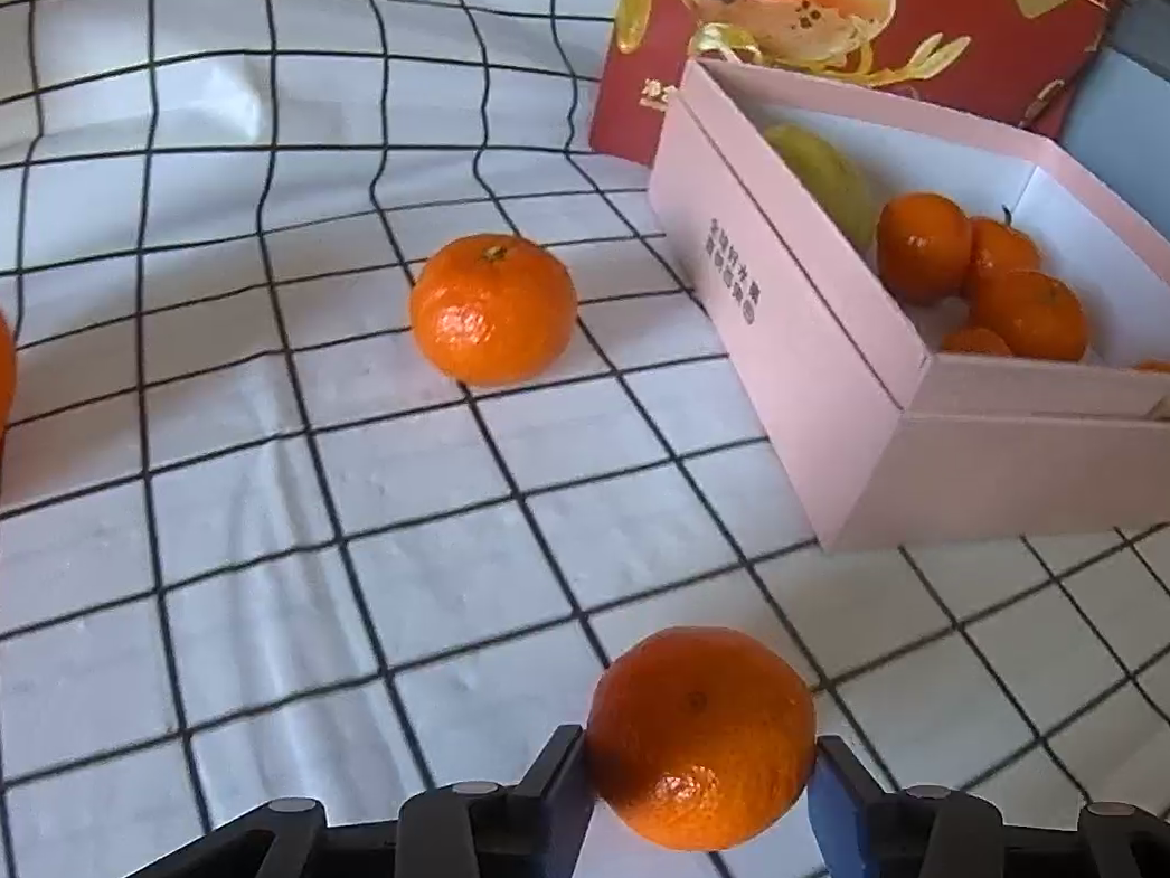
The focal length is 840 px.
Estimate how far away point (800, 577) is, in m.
0.22
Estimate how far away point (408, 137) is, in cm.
28.7
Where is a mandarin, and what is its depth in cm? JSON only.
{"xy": [496, 308], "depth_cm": 21.0}
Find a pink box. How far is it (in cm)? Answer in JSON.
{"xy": [899, 439], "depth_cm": 19.4}
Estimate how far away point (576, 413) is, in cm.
23.7
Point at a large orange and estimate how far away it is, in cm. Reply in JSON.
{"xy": [700, 726], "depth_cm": 12.7}
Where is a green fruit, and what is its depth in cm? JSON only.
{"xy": [843, 186], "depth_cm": 27.1}
